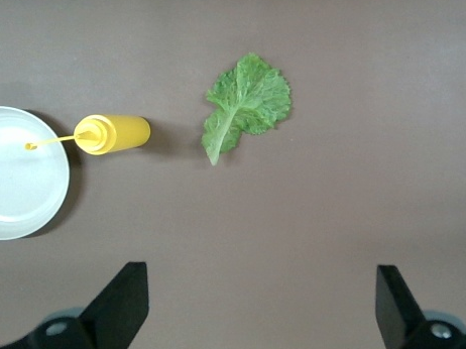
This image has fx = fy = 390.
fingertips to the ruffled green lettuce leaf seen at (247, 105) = 2.0 inches left, then 2.0 inches up, then 16.9 inches forward.
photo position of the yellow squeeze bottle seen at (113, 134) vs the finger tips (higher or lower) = Higher.
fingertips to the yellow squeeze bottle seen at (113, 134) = 7.8 inches left, then 0.8 inches up, then 12.1 inches forward.
